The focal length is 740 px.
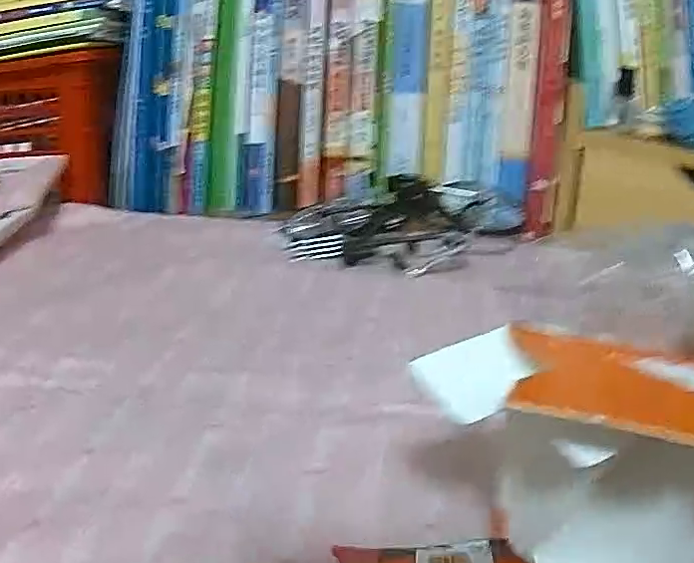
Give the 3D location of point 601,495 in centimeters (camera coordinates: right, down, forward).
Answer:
(7.1, 5.8, 19.2)

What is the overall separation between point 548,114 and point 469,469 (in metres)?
0.380

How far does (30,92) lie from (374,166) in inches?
11.69

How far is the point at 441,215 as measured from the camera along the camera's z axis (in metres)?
0.527

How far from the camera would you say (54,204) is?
0.578m

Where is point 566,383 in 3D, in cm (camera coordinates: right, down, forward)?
(4.8, 2.1, 15.6)

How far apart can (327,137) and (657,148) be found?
0.889ft

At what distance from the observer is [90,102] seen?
1.861 feet

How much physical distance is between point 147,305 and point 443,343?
165 mm

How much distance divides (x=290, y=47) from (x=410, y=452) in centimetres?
41.3

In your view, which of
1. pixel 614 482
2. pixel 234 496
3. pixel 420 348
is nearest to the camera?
pixel 614 482

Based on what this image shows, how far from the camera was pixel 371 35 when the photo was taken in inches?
23.30

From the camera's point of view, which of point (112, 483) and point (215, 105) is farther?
point (215, 105)

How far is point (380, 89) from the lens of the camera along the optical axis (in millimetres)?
613

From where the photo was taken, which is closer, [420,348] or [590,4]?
[420,348]

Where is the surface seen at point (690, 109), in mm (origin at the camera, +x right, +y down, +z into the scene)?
(281, -153, 566)

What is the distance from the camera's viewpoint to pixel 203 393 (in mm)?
318

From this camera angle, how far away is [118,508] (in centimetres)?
24.1

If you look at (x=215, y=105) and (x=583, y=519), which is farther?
(x=215, y=105)

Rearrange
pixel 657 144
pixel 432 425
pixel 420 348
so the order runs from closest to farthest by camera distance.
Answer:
pixel 432 425
pixel 420 348
pixel 657 144

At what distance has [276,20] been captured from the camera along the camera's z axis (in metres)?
0.584

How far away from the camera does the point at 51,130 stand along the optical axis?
57.4 cm

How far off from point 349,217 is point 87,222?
0.668ft
